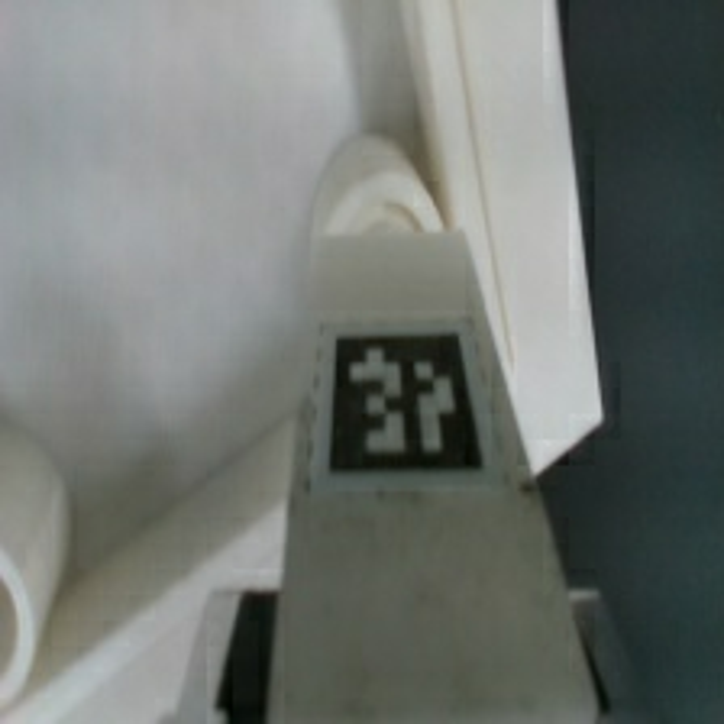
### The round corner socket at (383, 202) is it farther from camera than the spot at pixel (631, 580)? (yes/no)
No

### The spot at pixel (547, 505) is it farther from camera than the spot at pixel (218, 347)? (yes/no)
Yes

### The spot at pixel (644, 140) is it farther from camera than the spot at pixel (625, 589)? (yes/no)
No

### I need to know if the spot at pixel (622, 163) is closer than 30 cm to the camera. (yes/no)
Yes

